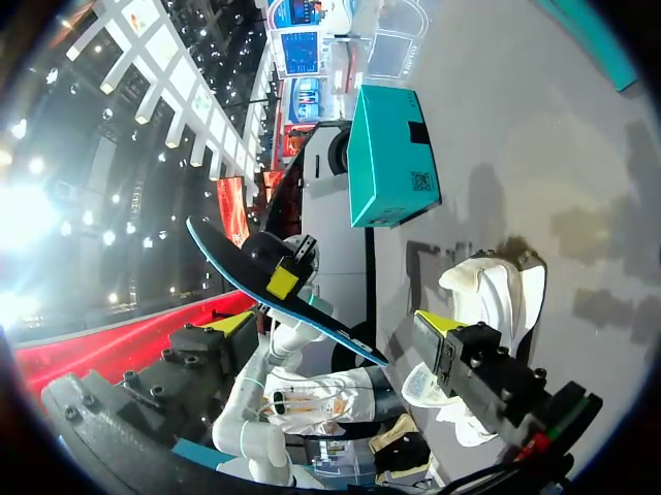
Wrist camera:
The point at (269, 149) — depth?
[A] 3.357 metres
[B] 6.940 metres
B
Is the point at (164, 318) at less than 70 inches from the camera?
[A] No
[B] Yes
A
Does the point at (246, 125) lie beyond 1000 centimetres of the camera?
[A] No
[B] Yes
A
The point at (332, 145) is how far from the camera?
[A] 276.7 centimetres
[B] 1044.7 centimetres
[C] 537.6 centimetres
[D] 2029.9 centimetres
A
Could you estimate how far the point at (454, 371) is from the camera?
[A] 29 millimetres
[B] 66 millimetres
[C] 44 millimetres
B
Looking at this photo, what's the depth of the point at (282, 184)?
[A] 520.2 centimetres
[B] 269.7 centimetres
B
